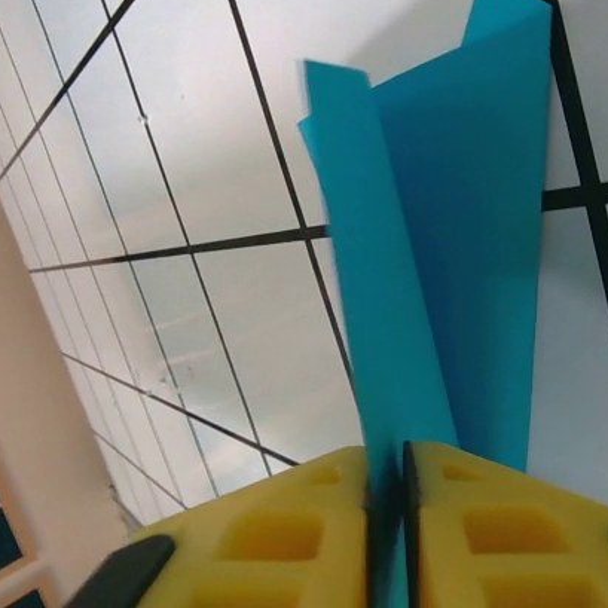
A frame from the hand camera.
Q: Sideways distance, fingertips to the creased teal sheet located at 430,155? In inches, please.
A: right by 0.4 inches
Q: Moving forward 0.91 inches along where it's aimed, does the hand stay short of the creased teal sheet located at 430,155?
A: yes
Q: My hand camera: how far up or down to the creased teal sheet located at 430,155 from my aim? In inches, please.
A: up by 1.4 inches
